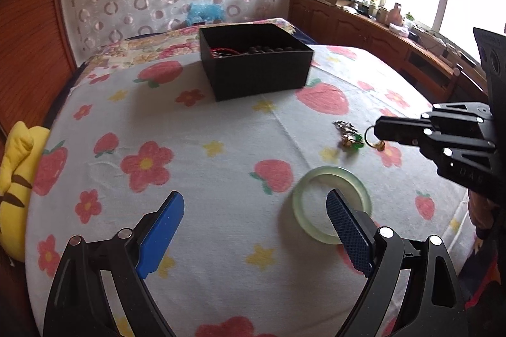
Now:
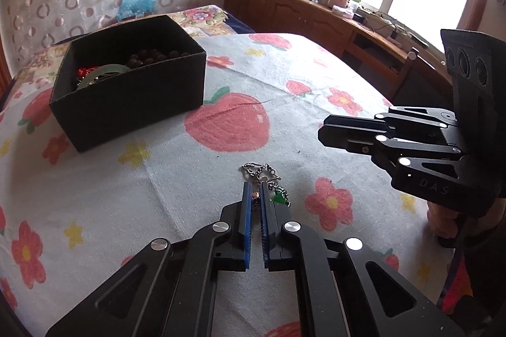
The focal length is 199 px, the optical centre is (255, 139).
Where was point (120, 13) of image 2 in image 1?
[189, 18]
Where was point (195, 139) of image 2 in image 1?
[304, 104]
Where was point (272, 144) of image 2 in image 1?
[351, 114]
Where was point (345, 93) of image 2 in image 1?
[397, 94]
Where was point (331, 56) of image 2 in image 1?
[388, 67]
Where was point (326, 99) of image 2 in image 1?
[384, 95]
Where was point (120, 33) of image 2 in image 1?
[239, 30]
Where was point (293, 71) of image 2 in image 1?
[361, 75]
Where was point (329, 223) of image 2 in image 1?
[387, 162]
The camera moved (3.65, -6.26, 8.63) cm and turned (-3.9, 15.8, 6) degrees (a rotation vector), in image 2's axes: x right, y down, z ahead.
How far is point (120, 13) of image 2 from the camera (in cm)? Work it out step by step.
Match in image 1: (189, 18)
Lens distortion: too large to triangulate
Estimated depth ≈ 120.3 cm
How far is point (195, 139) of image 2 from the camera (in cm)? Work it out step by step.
Match in image 1: (304, 104)
Lens distortion: small
Corrected for the turn = (304, 104) rotated by (3.9, -15.8, -6) degrees = (244, 89)
Shift in y = 89 - 139 = -50 px
Pixels from centre = 89 - 139 = -50 px
Depth = (focal length * move down - pixels from centre * move ahead) / shift = (199 * (-6.26) - (-50) * 8.63) / (-50) = (-1245.74 - (-431.5)) / (-50) = -814.24 / (-50) = 16.3 cm
